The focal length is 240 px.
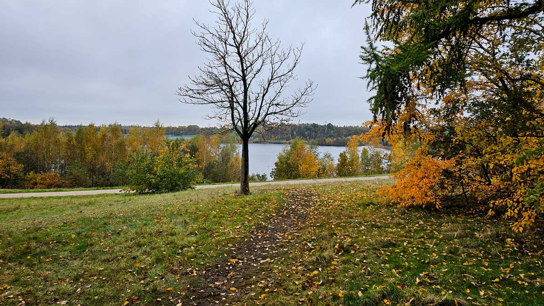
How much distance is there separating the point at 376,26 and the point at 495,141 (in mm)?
3430

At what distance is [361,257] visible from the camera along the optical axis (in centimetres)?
451

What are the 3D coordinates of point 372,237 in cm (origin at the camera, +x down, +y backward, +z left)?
(187, -532, -220)

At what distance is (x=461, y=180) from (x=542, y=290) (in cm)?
341

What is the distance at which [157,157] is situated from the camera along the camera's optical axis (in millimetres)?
14906

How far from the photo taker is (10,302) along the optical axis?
11.1ft

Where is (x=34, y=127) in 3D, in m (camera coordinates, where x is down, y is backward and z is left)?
(-5.24, -50.35, 49.60)

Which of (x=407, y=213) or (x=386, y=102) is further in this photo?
(x=407, y=213)

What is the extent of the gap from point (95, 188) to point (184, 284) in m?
16.6

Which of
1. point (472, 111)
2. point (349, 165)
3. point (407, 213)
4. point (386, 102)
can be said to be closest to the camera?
point (386, 102)

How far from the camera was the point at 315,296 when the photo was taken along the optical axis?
3574 millimetres

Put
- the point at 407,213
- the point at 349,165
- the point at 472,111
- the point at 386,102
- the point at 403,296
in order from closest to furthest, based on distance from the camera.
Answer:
the point at 403,296 → the point at 386,102 → the point at 472,111 → the point at 407,213 → the point at 349,165

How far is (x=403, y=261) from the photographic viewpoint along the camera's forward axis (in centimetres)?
419

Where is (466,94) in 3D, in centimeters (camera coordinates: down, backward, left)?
(-131, -547, -439)

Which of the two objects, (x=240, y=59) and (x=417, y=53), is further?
(x=240, y=59)

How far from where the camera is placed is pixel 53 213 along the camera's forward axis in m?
8.15

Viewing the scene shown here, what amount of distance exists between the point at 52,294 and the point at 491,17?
7.78m

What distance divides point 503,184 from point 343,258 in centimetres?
398

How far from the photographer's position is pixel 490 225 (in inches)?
202

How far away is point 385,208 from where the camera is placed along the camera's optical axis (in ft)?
24.2

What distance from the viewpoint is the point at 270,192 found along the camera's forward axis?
1122 centimetres

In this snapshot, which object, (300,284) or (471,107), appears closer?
(300,284)

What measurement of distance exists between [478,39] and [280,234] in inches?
248
